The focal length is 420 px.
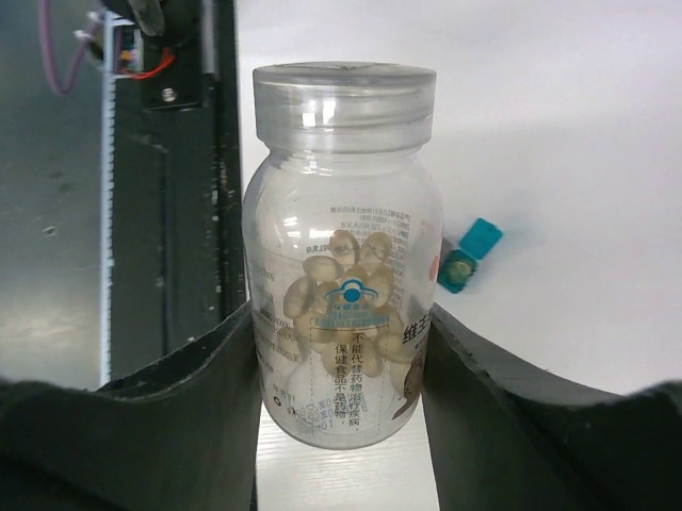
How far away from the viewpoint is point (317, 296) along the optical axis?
93 mm

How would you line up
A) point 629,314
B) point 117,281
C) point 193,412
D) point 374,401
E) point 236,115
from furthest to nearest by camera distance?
1. point 236,115
2. point 117,281
3. point 629,314
4. point 374,401
5. point 193,412

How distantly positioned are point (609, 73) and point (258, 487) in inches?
22.71

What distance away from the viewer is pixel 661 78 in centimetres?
45.4

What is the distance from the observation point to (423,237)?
10.0cm

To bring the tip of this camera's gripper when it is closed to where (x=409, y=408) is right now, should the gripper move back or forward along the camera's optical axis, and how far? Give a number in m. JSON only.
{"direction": "back", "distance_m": 0.029}

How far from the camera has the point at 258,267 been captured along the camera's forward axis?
0.099m

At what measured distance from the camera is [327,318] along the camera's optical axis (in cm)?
9.5

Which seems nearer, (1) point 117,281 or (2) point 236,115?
(1) point 117,281

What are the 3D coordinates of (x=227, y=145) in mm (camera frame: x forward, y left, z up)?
(474, 135, 129)

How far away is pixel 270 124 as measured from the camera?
85 millimetres

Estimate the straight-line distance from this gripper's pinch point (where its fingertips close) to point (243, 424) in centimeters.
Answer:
5.7

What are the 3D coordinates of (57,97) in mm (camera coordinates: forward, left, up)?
(488, 342, 191)

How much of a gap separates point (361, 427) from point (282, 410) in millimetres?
22

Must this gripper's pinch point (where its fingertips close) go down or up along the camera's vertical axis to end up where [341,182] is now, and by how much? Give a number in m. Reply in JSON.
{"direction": "up", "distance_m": 0.033}

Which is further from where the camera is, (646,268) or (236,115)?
(236,115)

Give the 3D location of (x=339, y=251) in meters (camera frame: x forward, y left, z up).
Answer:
(0.089, 0.001, 0.001)

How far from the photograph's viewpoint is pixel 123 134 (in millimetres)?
472

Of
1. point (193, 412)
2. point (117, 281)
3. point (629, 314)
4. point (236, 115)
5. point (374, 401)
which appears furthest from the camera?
point (236, 115)

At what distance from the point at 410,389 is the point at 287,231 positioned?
58 millimetres

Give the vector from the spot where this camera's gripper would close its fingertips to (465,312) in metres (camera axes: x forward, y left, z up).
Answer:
(0.275, -0.122, -0.039)

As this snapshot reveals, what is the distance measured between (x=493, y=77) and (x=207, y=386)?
488 millimetres

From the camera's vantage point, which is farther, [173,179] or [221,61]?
[221,61]

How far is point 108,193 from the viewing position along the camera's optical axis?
46.3cm

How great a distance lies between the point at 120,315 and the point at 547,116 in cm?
50.9

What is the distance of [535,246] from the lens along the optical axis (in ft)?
1.415

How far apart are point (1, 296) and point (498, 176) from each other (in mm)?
555
